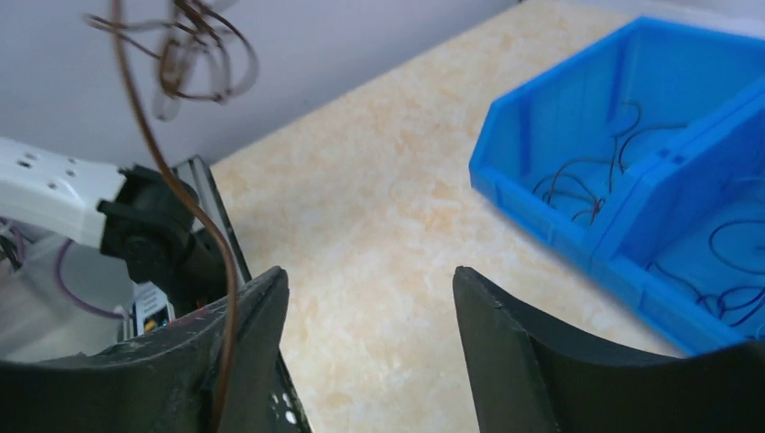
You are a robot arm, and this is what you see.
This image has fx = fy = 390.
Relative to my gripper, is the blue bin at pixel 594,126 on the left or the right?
My answer: right.
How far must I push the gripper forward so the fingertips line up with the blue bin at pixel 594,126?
Approx. 294 millimetres.
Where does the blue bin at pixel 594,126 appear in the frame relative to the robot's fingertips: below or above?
In the frame, the blue bin at pixel 594,126 is above the robot's fingertips.
